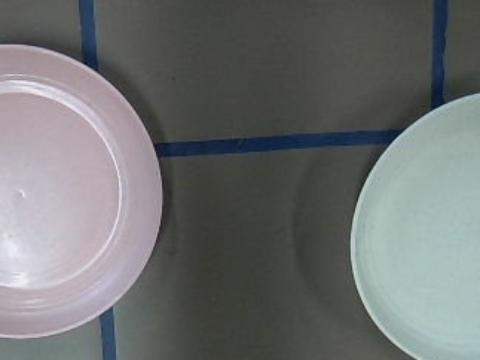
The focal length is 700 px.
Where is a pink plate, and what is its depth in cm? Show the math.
Pixel: (15, 188)
Edge pixels: (14, 46), (14, 336)
Size in pixels = 336 - 46 = 290 px
Actual size ≈ 20.4 cm
Distance from the camera = focal length * actual size / size in pixels = 700 * 20.4 / 290 = 49.2 cm
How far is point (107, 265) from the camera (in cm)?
50.4
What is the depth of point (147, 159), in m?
0.490
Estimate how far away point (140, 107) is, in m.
0.489
